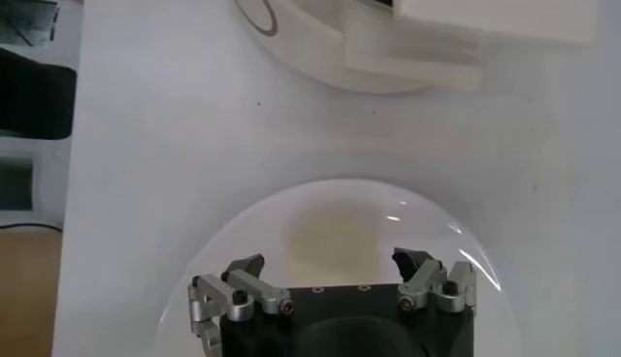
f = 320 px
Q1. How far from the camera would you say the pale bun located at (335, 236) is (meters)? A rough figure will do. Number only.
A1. 0.28

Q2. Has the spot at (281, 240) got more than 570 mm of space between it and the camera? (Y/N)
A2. N

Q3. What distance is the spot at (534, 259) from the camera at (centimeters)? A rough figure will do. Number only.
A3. 32

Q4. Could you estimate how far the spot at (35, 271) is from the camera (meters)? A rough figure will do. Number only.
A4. 0.88

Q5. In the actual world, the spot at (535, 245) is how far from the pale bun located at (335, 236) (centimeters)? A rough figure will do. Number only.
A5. 21

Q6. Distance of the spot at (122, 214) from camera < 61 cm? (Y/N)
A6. Y

